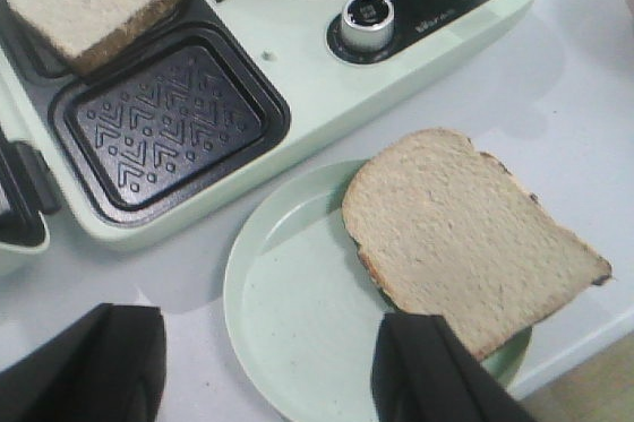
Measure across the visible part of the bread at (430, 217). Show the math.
Real size ≈ 13.5 cm
Opposite edges: (369, 161), (540, 319)
Size in the image = √((540 - 369)² + (319 - 161)²) = 233 px
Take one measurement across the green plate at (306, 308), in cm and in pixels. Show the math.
Real size ≈ 10.0 cm
Opposite edges: (229, 330), (385, 301)
Size in the image = √((385 - 229)² + (330 - 301)²) = 159 px
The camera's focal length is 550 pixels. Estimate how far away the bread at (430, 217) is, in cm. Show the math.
Depth = focal length × real size / size in the image = 550 × 13.5 / 233 = 31.9 cm
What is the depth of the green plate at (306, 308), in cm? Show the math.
Depth = focal length × real size / size in the image = 550 × 10.0 / 159 = 34.6 cm
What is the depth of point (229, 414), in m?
0.338
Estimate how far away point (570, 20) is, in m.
0.432
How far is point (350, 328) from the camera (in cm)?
34.7
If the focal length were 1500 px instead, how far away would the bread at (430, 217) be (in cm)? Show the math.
Depth = focal length × real size / size in the image = 1500 × 13.5 / 233 = 86.9 cm
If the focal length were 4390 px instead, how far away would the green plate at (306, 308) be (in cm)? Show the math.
Depth = focal length × real size / size in the image = 4390 × 10.0 / 159 = 276.1 cm
